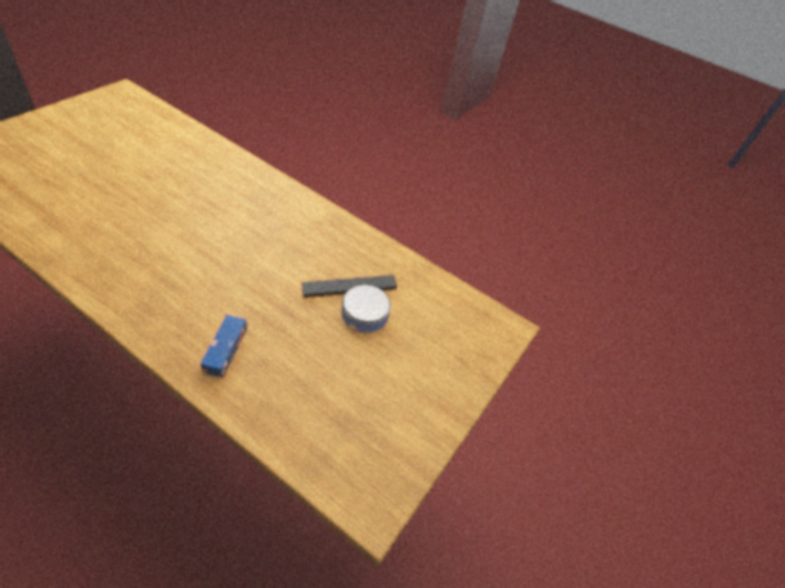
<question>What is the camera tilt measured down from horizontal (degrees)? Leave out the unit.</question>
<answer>48</answer>
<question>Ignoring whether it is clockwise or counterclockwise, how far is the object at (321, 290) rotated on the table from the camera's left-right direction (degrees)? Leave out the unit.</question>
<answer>14</answer>
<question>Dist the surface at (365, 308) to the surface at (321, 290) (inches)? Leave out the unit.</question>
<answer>4</answer>
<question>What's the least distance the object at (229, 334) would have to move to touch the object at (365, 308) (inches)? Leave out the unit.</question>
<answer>6</answer>
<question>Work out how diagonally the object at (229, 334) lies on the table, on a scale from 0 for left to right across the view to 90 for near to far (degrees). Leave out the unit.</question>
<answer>79</answer>
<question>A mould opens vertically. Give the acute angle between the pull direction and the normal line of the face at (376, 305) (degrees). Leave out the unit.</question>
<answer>0</answer>
